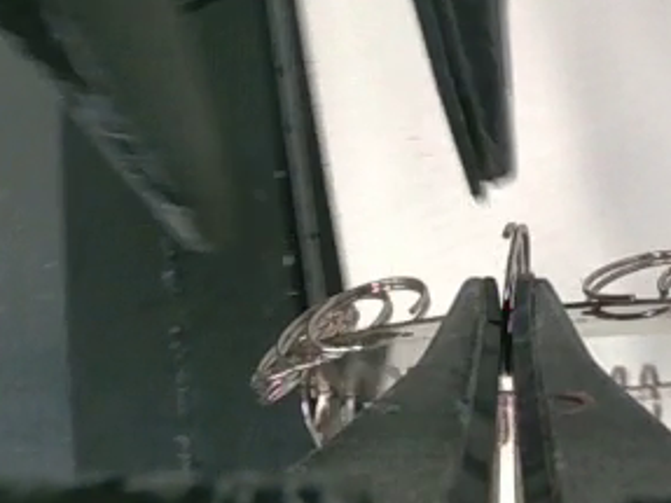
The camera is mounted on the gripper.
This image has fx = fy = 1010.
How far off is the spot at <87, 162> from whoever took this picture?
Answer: 52.2 centimetres
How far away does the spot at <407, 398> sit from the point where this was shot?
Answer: 9.9 centimetres
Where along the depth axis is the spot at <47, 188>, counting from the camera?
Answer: 53.5 centimetres
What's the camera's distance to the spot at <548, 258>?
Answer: 36.9 centimetres
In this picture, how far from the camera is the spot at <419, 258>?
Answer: 40.2 centimetres
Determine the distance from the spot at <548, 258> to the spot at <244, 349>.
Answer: 14.2 centimetres
